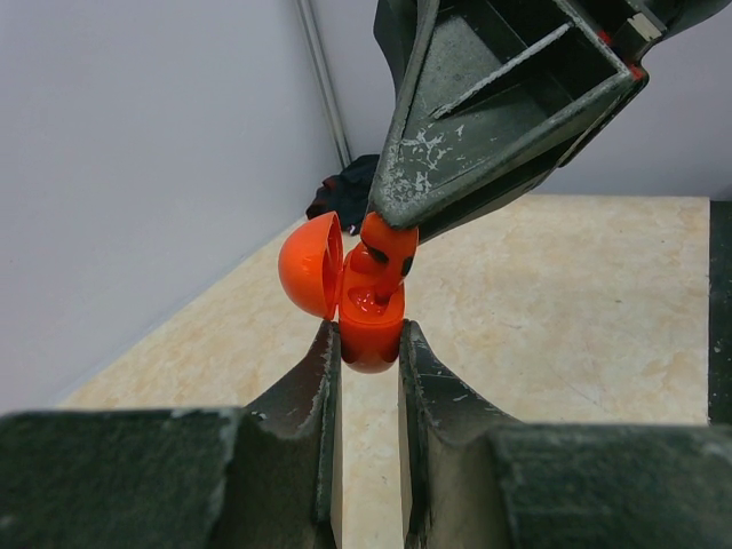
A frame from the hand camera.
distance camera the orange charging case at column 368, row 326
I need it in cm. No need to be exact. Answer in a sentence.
From where the picture was taken, the orange charging case at column 368, row 326 is about 13 centimeters away.
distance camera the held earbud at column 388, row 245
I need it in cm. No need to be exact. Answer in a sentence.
From where the picture was taken, the held earbud at column 388, row 245 is about 12 centimeters away.
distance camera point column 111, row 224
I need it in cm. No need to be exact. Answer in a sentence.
From where the picture was taken, point column 111, row 224 is about 64 centimeters away.
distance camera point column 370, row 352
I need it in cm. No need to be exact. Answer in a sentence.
From where the picture was taken, point column 370, row 352 is about 13 centimeters away.
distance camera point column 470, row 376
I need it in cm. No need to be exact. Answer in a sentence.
From where the picture was taken, point column 470, row 376 is about 47 centimeters away.
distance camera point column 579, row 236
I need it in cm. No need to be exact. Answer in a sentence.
From where the picture was taken, point column 579, row 236 is about 65 centimeters away.
